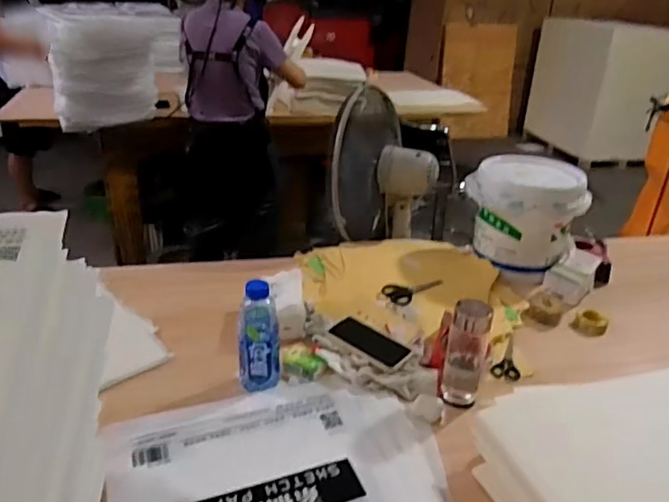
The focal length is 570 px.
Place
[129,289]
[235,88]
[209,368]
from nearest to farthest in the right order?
[209,368] → [129,289] → [235,88]

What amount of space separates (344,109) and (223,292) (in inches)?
21.73

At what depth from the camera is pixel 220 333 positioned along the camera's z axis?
1151mm

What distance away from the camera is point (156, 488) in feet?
2.578

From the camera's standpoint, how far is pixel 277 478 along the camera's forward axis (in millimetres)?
809

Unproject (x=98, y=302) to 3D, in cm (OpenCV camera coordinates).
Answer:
(-26.5, 5.7, 63.7)

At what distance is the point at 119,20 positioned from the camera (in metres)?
2.209

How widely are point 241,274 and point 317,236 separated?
1699 millimetres

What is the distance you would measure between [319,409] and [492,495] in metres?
0.287

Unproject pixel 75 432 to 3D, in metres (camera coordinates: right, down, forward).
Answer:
(-0.219, 0.154, 0.480)

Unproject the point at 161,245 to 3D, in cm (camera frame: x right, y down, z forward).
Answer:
(-82.8, -2.5, 271.2)

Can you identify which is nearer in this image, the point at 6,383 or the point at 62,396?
the point at 6,383

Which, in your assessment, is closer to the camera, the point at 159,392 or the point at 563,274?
the point at 159,392

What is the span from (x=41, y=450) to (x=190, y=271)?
801 mm

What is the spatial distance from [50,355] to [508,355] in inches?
34.10

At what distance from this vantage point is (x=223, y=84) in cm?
207.2

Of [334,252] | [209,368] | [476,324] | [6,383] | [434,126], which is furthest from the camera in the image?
[434,126]

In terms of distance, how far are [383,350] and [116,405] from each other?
45.5 centimetres

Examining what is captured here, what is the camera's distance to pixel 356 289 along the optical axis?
4.023 feet

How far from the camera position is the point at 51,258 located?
569mm

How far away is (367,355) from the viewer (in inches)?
40.31

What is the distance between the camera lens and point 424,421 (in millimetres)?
929

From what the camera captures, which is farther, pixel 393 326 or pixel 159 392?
pixel 393 326
